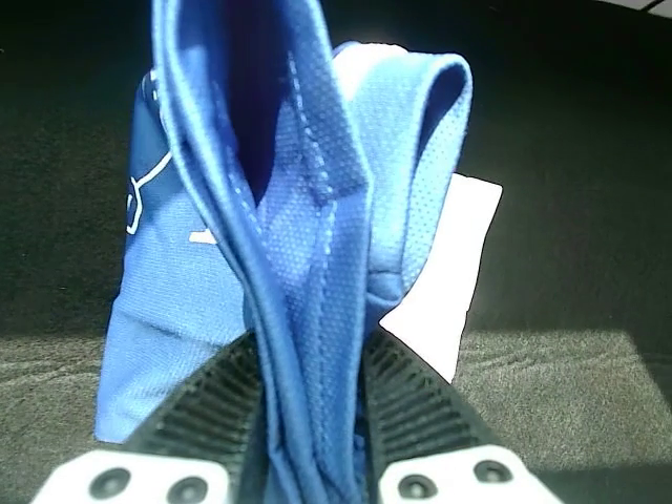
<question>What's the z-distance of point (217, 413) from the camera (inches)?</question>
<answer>About 3.6 in from the camera.</answer>
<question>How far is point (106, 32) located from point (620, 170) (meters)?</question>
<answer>Approximately 0.391 m.</answer>
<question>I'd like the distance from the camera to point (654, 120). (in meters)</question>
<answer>The depth is 0.406 m.</answer>
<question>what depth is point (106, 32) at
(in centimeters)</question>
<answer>30.2 cm, roughly.</answer>
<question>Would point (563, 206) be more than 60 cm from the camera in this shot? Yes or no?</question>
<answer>No</answer>
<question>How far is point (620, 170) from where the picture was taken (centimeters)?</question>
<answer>Around 38.7 cm.</answer>
